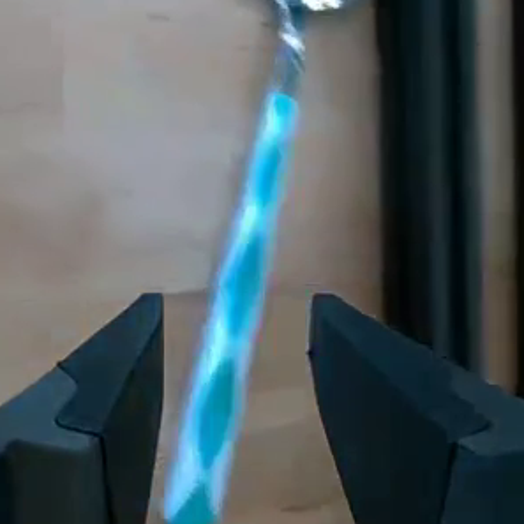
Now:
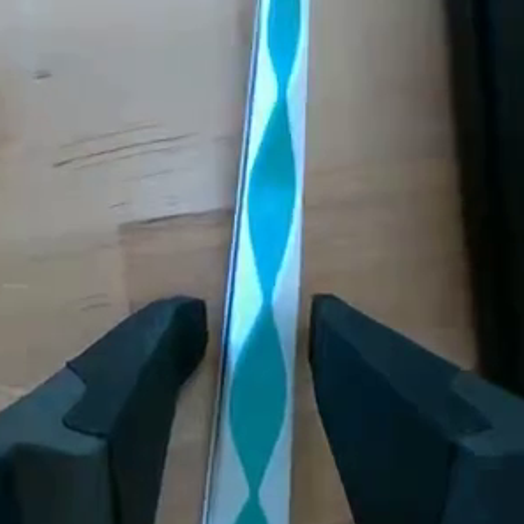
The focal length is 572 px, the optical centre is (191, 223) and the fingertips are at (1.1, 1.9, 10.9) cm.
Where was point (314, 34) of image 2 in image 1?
[292, 181]
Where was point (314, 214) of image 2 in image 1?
[277, 296]
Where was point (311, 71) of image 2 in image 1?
[288, 206]
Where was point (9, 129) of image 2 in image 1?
[95, 228]
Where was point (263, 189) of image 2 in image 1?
[239, 269]
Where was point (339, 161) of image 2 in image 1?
[301, 264]
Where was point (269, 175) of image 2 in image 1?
[244, 262]
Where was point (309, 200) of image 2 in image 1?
[274, 286]
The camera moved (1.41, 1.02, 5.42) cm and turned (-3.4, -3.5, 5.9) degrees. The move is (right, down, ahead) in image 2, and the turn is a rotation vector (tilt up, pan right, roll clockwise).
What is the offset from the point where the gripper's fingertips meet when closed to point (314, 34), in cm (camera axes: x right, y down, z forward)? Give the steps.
Same point in image 1: (292, 181)
Lens distortion: small
Without the rotation = (292, 181) rotated by (3.4, 3.5, -5.9) degrees = (322, 134)
Parallax in y = 134 - 34 = 100 px
Pixels from centre = 134 - 223 = -89 px
Depth = (focal length * move down - pixels from centre * move ahead) / parallax = (572 * 1.02 - (-89) * 5.42) / 100 = (583.44 - (-482.38)) / 100 = 1065.82 / 100 = 10.7 cm
Right of the camera = (x - centre x) * depth / focal length = (314 - 191) * 10.7 / 572 = 2.3 cm
Down from the camera = (y - centre y) * depth / focal length = (34 - 223) * 10.7 / 572 = -3.5 cm
Offset = (right, down, depth) - fingertips = (2.3, -3.5, 10.7) - (1.1, 1.9, 10.9) = (1.2, -5.4, -0.2) cm
Is that point where the fingertips would close? no
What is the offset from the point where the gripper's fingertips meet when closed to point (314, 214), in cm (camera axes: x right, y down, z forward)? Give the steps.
Same point in image 1: (277, 296)
Lens distortion: small
Without the rotation = (277, 296) rotated by (3.4, 3.5, -5.9) degrees = (318, 251)
Parallax in y = 251 - 214 = 37 px
Pixels from centre = 251 - 223 = 28 px
Depth = (focal length * move down - pixels from centre * move ahead) / parallax = (572 * 1.02 - 28 * 5.42) / 37 = (583.44 - 151.76) / 37 = 431.68 / 37 = 11.7 cm
Right of the camera = (x - centre x) * depth / focal length = (314 - 191) * 11.7 / 572 = 2.5 cm
Down from the camera = (y - centre y) * depth / focal length = (214 - 223) * 11.7 / 572 = -0.2 cm
Offset = (right, down, depth) - fingertips = (2.5, -0.2, 11.7) - (1.1, 1.9, 10.9) = (1.4, -2.1, 0.8) cm
Is that point where the fingertips would close? maybe
